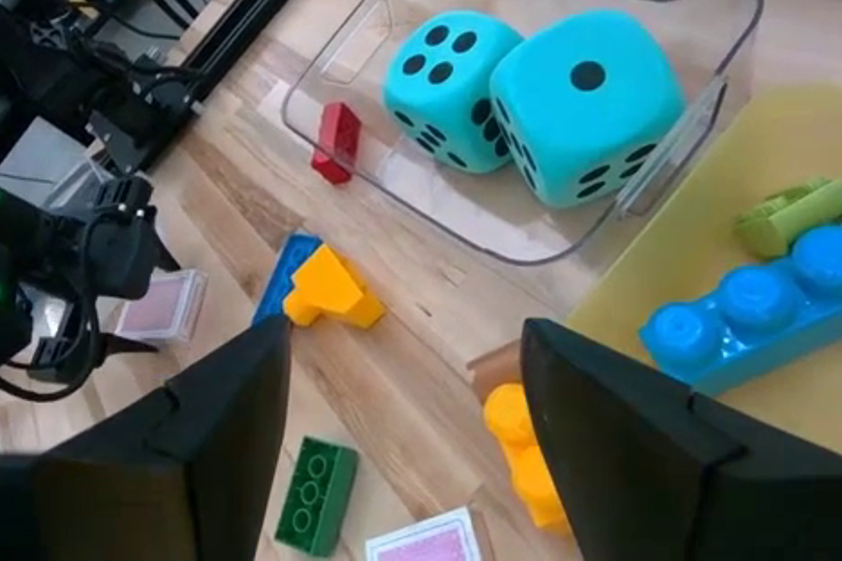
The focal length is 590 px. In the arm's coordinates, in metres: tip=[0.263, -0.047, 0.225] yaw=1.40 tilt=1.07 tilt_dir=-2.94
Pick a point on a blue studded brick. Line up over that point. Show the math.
Blue studded brick: at (785, 288)
Where the gripper would land: (654, 518)
Offset right in the image ≈ 0.080 m
Offset up in the image ≈ 0.072 m
Image right, in the arm's axes = (cos(yaw), sin(yaw)) = (cos(1.40), sin(1.40)) = (0.170, 0.985)
Image up, in the arm's axes = (-sin(yaw), cos(yaw)) = (-0.985, 0.170)
Move = offset right × image right + offset up × image up = 0.080 × (0.170, 0.985) + 0.072 × (-0.985, 0.170) = (-0.057, 0.091) m
New position = tip + move = (0.263, -0.047) + (-0.057, 0.091) = (0.206, 0.044) m
Distance to move = √((-0.057)² + 0.091²) = 0.107 m
Lined up to begin with (within 0.02 m)? 0.107 ≥ 0.02, so no
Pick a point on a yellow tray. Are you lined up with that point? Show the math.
Yellow tray: at (803, 148)
Where the gripper would land: (654, 518)
Offset right in the image ≈ 0.116 m
Offset up in the image ≈ 0.153 m
Image right, in the arm's axes = (cos(yaw), sin(yaw)) = (cos(1.40), sin(1.40)) = (0.170, 0.985)
Image up, in the arm's axes = (-sin(yaw), cos(yaw)) = (-0.985, 0.170)
Move = offset right × image right + offset up × image up = 0.116 × (0.170, 0.985) + 0.153 × (-0.985, 0.170) = (-0.131, 0.140) m
New position = tip + move = (0.263, -0.047) + (-0.131, 0.140) = (0.132, 0.093) m
Distance to move = √((-0.131)² + 0.140²) = 0.192 m
Lined up (within 0.02 m)? 0.192 ≥ 0.02, so no
